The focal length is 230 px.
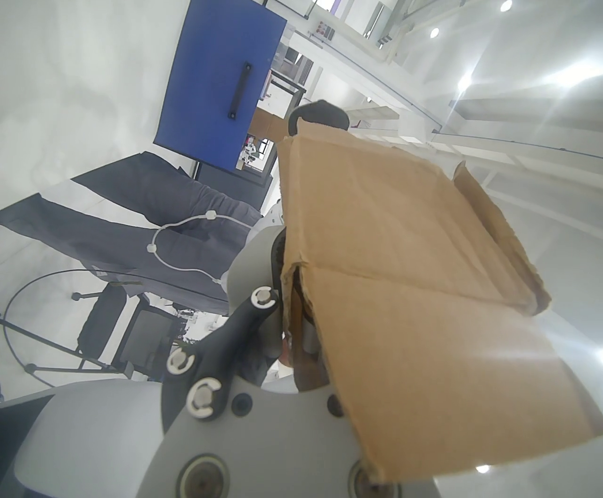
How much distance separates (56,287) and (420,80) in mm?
7604

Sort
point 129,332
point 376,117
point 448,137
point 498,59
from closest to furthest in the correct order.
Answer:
point 129,332 < point 498,59 < point 448,137 < point 376,117

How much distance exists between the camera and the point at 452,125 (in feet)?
17.268

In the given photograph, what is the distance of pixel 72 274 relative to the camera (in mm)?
1427

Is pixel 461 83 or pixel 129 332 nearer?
pixel 129 332

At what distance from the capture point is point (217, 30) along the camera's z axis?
49.0 centimetres

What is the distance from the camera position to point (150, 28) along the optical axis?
0.314 meters

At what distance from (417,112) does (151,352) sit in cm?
720.5

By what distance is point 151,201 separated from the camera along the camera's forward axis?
2.465 ft

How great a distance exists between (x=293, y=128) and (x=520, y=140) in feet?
19.960

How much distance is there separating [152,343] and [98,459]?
1583 mm

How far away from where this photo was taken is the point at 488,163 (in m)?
4.506

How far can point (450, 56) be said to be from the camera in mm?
4557

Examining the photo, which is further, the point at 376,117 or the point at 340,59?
the point at 376,117

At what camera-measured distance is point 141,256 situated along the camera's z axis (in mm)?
684

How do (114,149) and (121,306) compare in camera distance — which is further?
(121,306)

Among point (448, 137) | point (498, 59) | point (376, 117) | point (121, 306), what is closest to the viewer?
point (121, 306)

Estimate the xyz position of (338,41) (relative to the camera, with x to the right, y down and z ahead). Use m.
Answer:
(1.030, -4.694, 4.861)

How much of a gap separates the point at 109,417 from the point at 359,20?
770.4cm

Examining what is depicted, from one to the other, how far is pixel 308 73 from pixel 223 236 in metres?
7.151

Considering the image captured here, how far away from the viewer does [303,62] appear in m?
5.735

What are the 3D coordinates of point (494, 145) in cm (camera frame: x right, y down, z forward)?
(395.8, -203.7, 417.0)

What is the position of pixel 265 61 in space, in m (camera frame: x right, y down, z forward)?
(-0.069, -0.481, 0.560)
